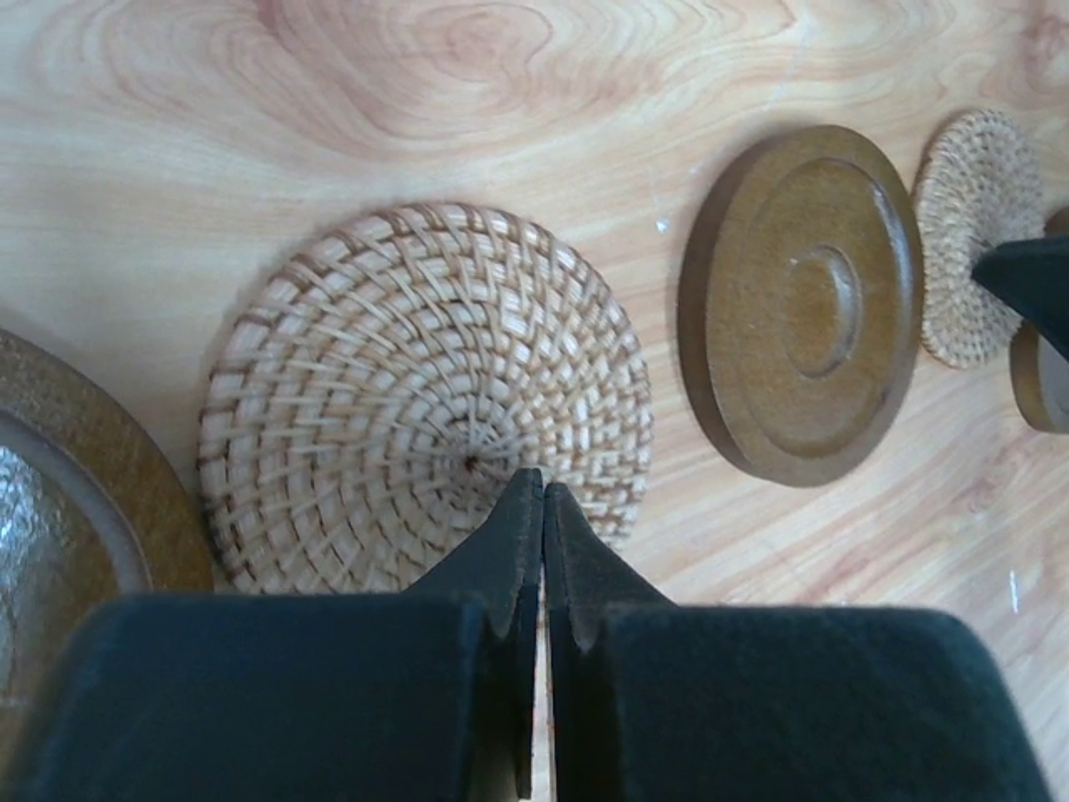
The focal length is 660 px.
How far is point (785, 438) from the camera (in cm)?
19.8
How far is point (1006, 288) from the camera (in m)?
0.241
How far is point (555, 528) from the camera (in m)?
0.108
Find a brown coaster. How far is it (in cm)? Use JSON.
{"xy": [799, 288], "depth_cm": 19.7}
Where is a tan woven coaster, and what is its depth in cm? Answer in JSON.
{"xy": [440, 350], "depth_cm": 13.7}
